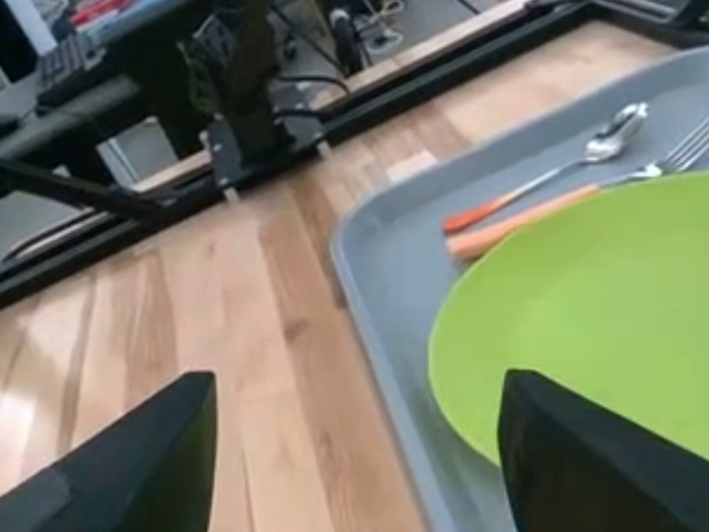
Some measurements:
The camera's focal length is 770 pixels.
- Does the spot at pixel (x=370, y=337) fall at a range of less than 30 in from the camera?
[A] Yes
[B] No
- A
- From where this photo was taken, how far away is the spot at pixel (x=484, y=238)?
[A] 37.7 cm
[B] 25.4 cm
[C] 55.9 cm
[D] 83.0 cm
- C
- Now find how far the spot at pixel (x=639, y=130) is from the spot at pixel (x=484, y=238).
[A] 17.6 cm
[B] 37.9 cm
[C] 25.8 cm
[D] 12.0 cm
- A
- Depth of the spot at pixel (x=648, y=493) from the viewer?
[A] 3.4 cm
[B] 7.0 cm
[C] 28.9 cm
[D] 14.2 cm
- B
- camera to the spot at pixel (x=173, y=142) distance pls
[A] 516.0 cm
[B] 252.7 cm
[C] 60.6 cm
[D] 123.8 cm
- D
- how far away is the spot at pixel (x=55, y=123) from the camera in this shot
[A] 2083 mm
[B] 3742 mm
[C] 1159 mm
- C
